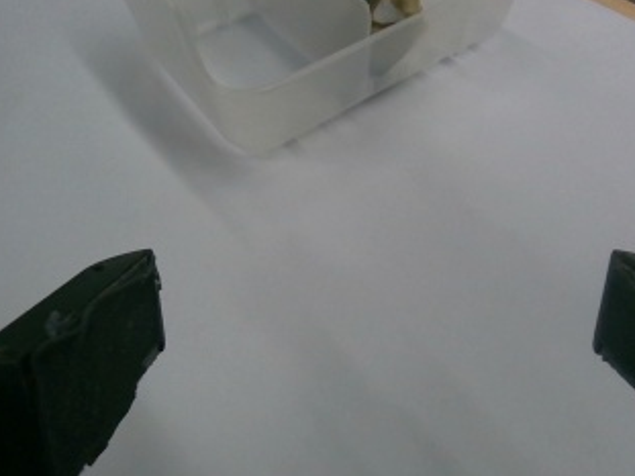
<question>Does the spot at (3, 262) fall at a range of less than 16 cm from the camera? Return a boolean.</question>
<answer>False</answer>
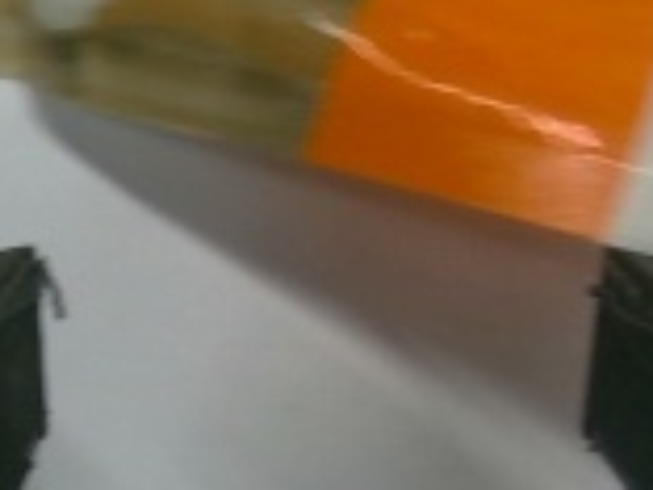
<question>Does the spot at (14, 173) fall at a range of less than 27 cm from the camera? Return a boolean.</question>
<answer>True</answer>
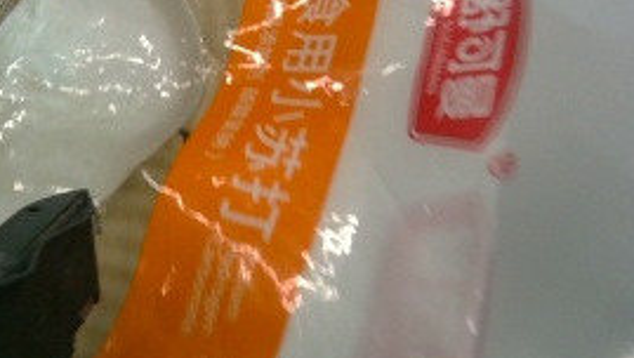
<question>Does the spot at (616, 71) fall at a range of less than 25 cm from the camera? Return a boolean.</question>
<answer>True</answer>
